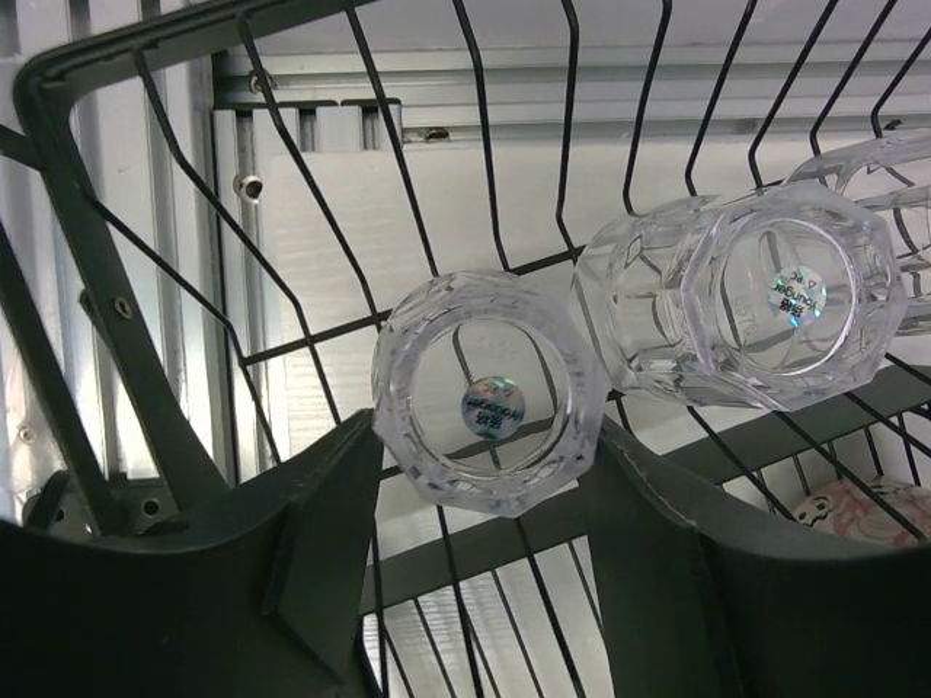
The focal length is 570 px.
What's the left-right separation from the fingertips to the dish rack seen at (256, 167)?
=> 10.5 cm to the left
How much more forward travel do the fingers need to be level with the dish rack?
=> 15.5 cm
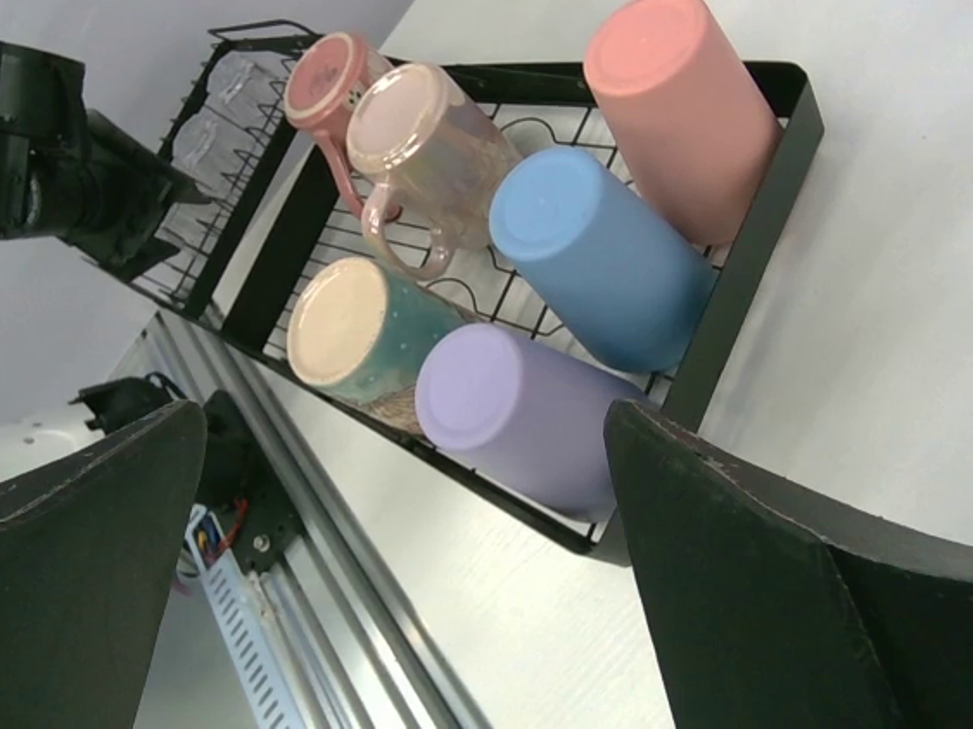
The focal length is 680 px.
What's the left-right separation from the fingertips to the pale pink cup seen at (690, 120)?
=> 13.2 cm to the right
How much more forward travel do the fingers need to be level with the pink mug seen at (341, 64)?
=> 38.9 cm
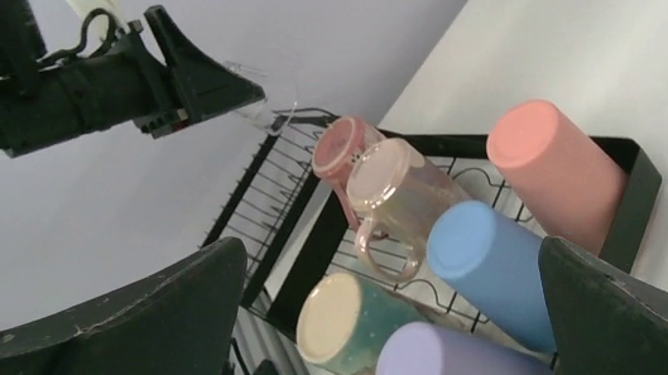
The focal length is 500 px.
What's the left-right separation from the fingertips to the pale pink cup seen at (560, 173)?
=> 11.5 cm to the right
How much more forward travel do the fingers need to be level with the mug seen at (399, 192)?
=> 20.9 cm
